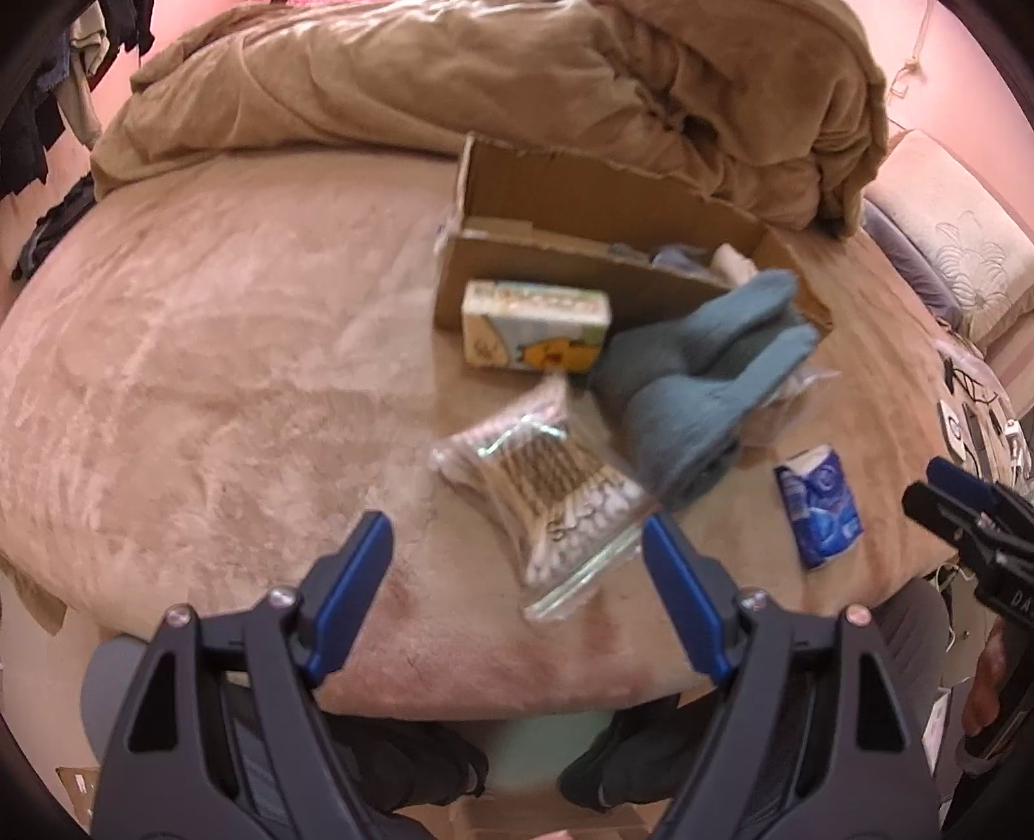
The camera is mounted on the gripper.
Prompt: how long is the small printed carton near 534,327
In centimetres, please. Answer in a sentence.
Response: Along its longest axis, the small printed carton near 534,327 measures 6.4 centimeters.

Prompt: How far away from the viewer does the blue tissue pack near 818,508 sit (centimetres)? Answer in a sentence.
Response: The blue tissue pack near 818,508 is at a depth of 18.5 centimeters.

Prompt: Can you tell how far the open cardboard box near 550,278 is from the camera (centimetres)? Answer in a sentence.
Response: From where the picture was taken, the open cardboard box near 550,278 is about 17.6 centimeters away.

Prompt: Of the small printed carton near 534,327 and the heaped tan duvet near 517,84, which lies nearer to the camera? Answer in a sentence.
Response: Between the small printed carton near 534,327 and the heaped tan duvet near 517,84, the one more in the foreground is the small printed carton.

